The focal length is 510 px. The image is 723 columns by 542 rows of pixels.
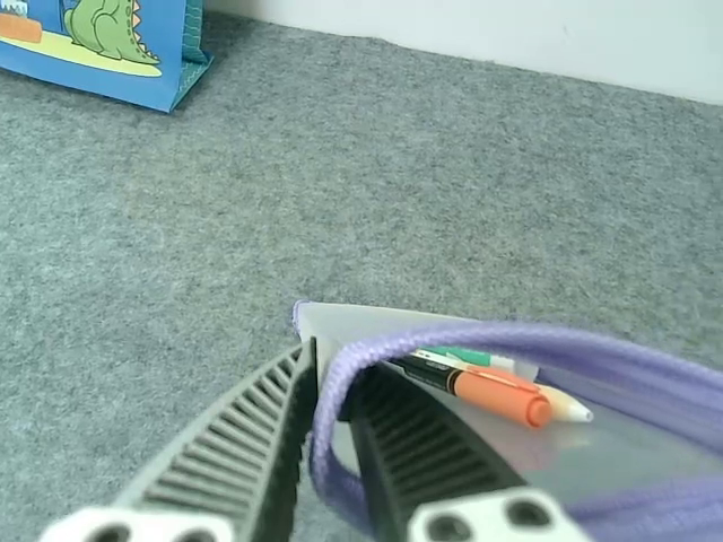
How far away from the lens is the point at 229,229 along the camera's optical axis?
34.3 cm

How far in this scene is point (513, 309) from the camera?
1.057 ft

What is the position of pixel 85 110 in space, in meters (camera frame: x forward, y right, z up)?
(0.395, -0.211, 0.125)

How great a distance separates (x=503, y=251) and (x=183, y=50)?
0.281 metres

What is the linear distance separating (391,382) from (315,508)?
169 millimetres

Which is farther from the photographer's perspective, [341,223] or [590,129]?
[590,129]

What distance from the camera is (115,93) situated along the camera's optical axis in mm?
392

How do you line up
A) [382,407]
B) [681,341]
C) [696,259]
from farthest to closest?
[696,259], [681,341], [382,407]

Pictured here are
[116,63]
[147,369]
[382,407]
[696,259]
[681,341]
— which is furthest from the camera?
[116,63]

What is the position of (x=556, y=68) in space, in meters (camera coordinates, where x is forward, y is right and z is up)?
(0.456, 0.176, 0.181)

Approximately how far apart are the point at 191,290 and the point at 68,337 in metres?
0.072

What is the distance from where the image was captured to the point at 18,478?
25.5cm

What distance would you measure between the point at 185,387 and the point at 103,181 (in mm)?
170

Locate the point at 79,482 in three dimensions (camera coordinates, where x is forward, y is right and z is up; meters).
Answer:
(0.255, -0.140, -0.106)

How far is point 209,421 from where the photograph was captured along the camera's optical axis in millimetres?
102

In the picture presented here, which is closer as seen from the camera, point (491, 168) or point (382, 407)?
point (382, 407)

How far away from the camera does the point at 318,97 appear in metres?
0.419

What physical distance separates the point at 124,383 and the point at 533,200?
29.5 centimetres

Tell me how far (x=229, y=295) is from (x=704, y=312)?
0.994 ft

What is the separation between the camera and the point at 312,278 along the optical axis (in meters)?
0.326

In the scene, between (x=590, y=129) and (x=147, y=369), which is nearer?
(x=147, y=369)

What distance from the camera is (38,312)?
0.995 ft

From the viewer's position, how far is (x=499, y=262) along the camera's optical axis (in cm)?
34.1
